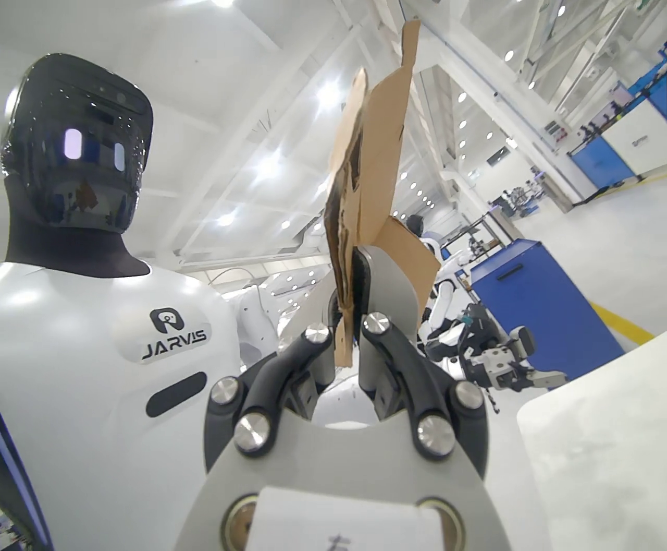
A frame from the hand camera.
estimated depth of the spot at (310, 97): 4405 mm
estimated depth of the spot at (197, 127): 3773 mm
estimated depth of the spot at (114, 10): 2176 mm
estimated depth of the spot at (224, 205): 5035 mm
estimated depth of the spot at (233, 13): 2917 mm
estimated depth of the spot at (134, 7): 2271 mm
